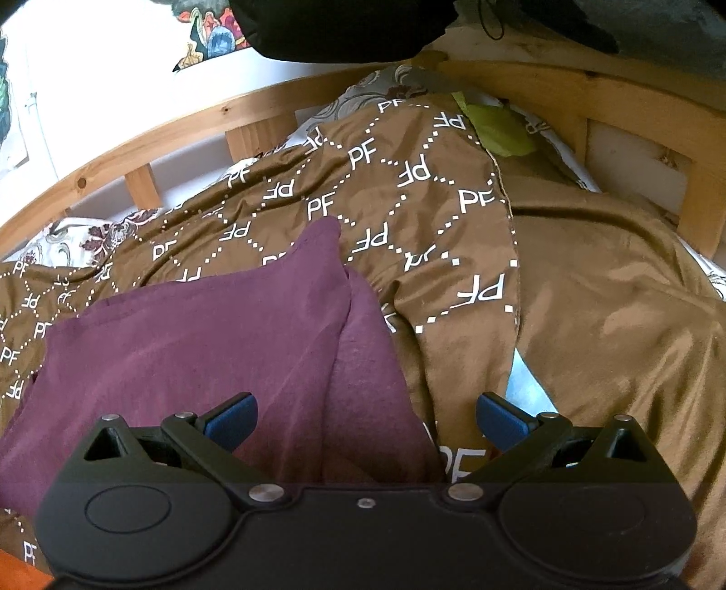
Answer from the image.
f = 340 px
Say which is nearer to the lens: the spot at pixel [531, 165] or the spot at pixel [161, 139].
The spot at pixel [531, 165].
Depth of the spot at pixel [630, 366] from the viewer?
Roughly 13.3cm.
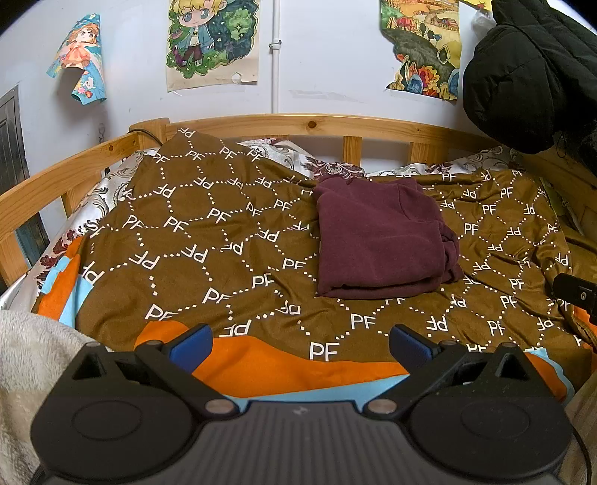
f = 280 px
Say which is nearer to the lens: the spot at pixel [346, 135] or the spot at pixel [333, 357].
The spot at pixel [333, 357].
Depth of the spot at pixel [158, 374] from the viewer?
Roughly 7.0cm.
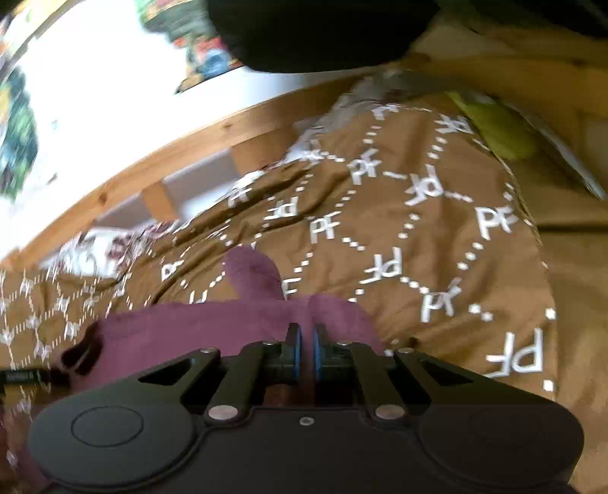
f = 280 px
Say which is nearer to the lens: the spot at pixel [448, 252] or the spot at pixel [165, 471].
The spot at pixel [165, 471].
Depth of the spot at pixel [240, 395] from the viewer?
Roughly 6.1cm.
